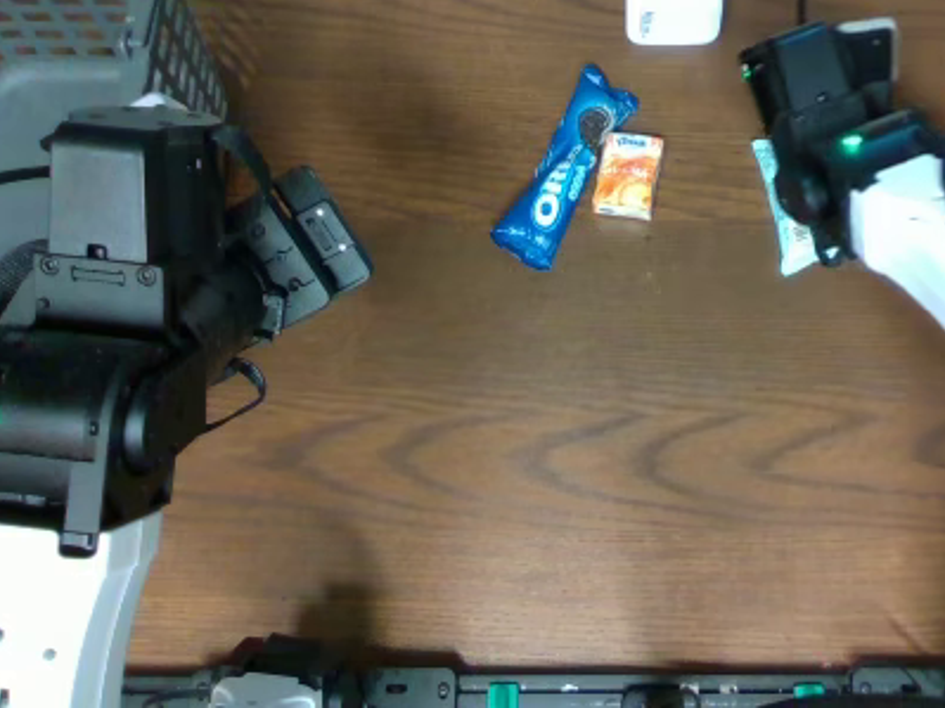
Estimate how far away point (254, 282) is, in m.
0.519
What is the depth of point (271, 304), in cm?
54.1
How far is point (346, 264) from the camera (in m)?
0.557
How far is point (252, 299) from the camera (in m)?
0.511
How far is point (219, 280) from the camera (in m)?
0.486
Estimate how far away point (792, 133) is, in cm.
67.6
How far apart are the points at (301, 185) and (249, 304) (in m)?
0.076
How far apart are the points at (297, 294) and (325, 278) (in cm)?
1.6
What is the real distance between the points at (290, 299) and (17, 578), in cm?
20.4
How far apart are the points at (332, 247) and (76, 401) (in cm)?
20.4
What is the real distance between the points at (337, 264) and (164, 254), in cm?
13.6
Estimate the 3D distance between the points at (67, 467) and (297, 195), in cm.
22.1
